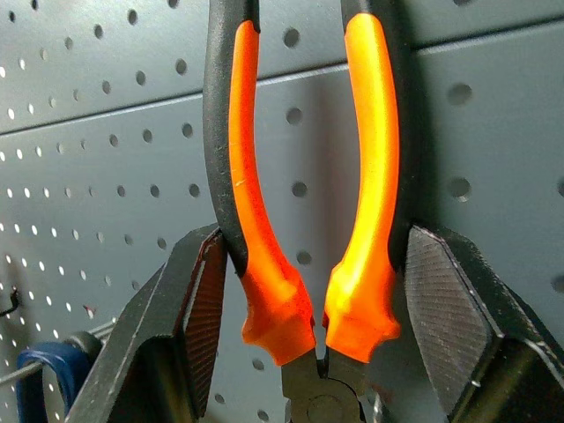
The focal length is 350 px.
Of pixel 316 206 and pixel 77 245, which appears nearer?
pixel 316 206

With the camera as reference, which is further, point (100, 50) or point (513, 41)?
point (100, 50)

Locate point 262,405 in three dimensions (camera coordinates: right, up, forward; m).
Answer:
(-0.007, -0.082, 0.142)

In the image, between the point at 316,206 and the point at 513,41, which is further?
the point at 316,206

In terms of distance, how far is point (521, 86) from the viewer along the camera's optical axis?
0.273 ft

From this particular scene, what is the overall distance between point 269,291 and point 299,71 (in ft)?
0.227

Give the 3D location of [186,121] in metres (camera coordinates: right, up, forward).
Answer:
(-0.036, 0.035, 0.135)

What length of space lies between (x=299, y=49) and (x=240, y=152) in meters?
0.048

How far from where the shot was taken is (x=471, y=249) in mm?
73

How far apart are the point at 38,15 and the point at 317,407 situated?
21.6cm

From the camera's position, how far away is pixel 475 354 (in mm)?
61

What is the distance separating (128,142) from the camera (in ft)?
0.507

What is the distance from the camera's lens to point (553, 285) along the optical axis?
0.287ft

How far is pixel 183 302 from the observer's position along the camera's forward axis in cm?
6.4

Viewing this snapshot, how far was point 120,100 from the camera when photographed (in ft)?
0.500

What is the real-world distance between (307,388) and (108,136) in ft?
0.457

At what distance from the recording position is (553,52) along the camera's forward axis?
0.080 metres
